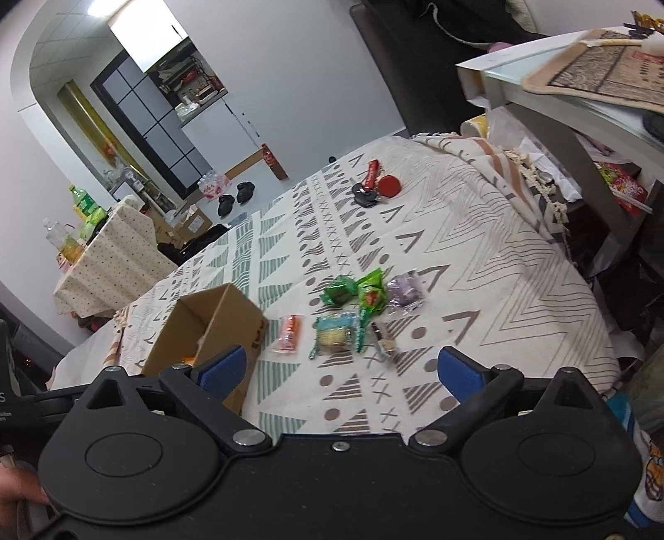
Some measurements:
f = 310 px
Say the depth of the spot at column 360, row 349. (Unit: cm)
Somewhere near 35.6 cm.
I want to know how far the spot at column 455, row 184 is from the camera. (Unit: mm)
Close to 422 mm.
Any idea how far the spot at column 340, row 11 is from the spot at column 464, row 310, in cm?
Estimated: 157.6 cm.
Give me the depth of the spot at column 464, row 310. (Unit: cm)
32.4 cm, roughly.
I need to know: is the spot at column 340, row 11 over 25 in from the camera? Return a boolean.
true
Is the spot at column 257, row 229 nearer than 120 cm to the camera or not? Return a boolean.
true
